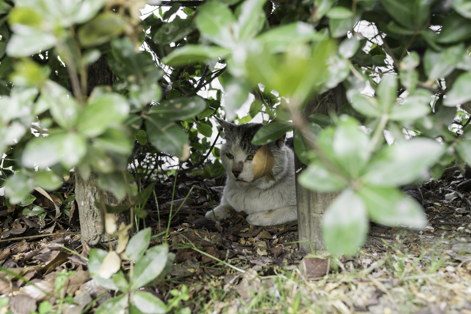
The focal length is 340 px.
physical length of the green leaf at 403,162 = 7 cm
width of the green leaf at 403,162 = 3 cm
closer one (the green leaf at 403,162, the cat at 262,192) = The green leaf
